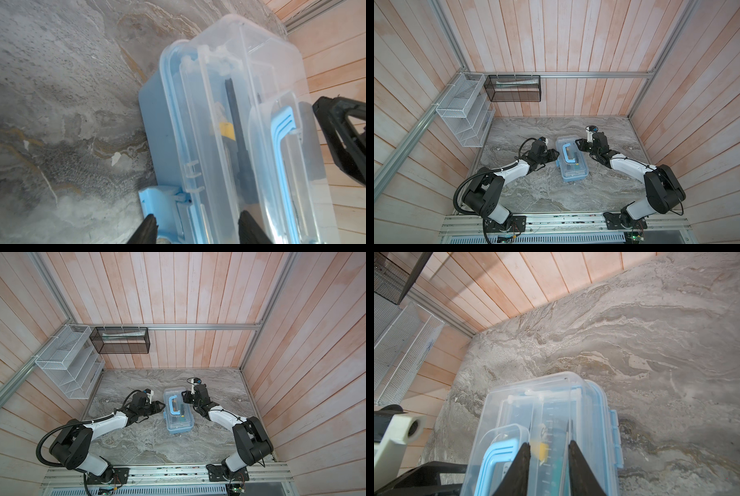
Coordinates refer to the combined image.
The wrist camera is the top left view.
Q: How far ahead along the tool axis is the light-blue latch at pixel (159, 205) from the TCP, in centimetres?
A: 4.2
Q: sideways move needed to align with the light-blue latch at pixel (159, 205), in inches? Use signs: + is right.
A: -1.4
